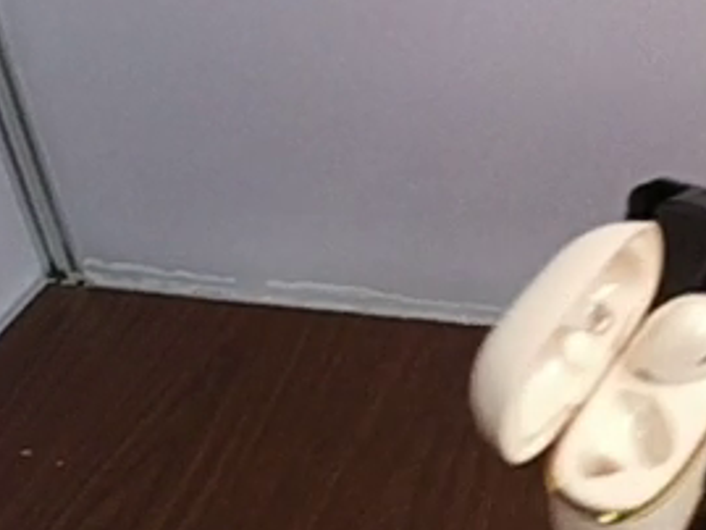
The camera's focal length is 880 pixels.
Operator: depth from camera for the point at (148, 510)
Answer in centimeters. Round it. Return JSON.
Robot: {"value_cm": 59}
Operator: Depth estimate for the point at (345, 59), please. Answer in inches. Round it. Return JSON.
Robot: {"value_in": 27}
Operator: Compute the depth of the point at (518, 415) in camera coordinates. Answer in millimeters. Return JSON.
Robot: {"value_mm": 139}
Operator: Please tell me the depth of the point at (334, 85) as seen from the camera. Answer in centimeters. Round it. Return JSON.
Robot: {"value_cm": 70}
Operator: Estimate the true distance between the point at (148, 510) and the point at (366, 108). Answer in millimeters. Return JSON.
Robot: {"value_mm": 355}
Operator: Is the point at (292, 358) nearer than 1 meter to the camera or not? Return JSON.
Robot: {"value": true}
